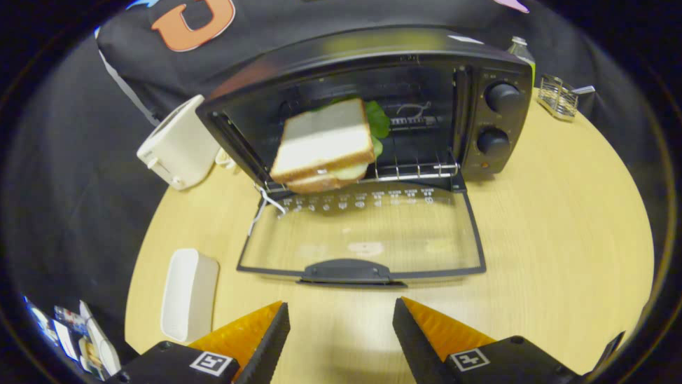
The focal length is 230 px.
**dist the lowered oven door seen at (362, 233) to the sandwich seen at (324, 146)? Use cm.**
~12.3 cm.

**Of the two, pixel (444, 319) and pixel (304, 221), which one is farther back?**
Pixel (304, 221).

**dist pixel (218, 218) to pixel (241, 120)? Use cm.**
~21.8 cm.

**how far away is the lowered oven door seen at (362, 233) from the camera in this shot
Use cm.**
~26.4 cm.

